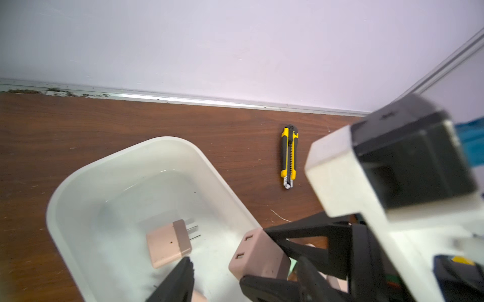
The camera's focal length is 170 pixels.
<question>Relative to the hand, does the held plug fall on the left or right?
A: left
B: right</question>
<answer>B</answer>
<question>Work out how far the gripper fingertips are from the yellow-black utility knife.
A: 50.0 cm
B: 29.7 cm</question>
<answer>B</answer>
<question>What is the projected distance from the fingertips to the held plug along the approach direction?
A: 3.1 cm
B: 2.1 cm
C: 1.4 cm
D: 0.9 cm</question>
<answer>A</answer>
